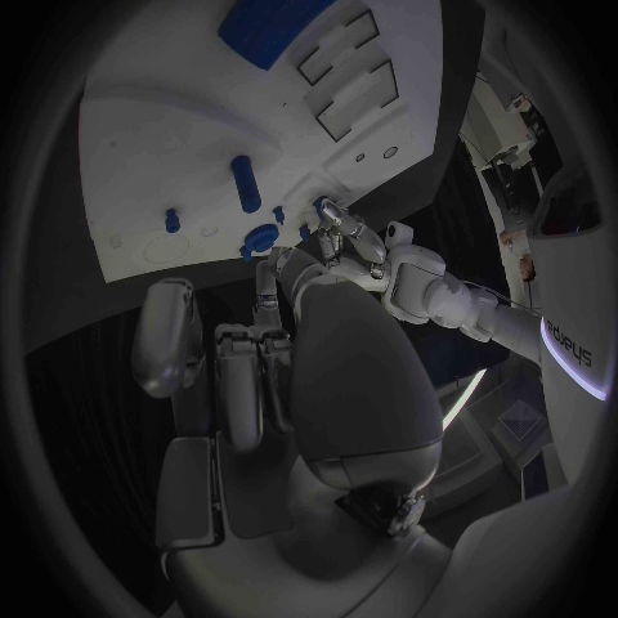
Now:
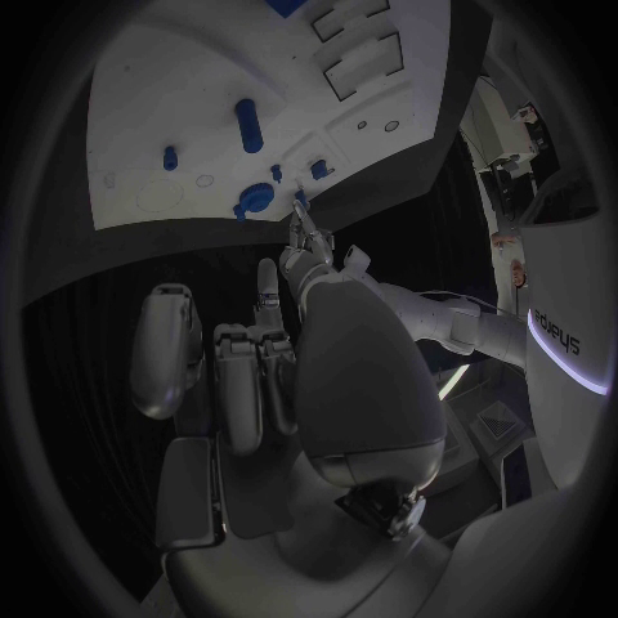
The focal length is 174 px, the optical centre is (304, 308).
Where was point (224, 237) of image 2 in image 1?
[233, 274]
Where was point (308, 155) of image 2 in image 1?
[308, 193]
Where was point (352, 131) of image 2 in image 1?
[350, 165]
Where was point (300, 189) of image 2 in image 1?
[304, 224]
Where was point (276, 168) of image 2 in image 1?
[278, 209]
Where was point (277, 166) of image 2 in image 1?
[279, 208]
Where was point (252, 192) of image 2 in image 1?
[257, 234]
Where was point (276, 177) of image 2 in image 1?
[278, 218]
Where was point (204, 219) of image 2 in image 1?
[211, 262]
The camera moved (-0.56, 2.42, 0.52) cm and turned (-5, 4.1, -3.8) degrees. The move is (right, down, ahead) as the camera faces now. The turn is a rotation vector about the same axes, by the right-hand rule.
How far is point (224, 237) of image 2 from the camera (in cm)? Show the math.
Same point in image 1: (233, 274)
Lens distortion: too large to triangulate
Depth ~ 39.6 cm
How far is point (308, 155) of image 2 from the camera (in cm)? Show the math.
Same point in image 1: (308, 193)
Lens distortion: too large to triangulate
Depth ~ 21.2 cm
